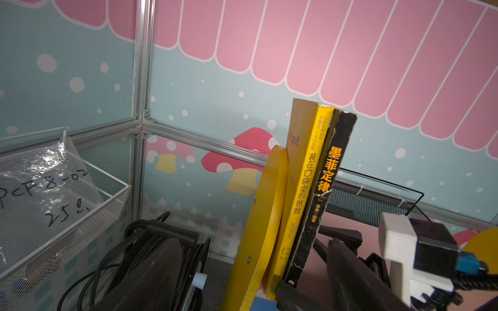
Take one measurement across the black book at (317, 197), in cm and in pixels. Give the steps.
True size ~ 1.7 cm
Edges: (310, 195), (327, 201)
Apparent size = sqrt((327 - 310)**2 + (201 - 195)**2) = 18 px
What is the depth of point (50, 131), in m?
0.27
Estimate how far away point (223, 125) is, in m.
0.55
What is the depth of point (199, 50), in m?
0.49
